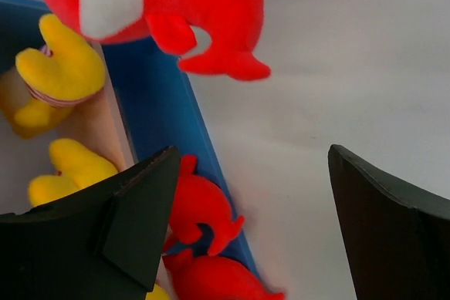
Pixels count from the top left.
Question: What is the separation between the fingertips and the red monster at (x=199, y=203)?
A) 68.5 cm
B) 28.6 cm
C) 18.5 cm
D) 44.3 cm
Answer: B

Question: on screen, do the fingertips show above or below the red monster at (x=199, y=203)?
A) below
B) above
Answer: B

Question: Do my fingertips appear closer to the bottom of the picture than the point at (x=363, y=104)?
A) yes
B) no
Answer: A

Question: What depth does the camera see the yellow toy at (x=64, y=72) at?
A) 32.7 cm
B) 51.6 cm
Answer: A

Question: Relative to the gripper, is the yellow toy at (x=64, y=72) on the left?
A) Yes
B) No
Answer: A

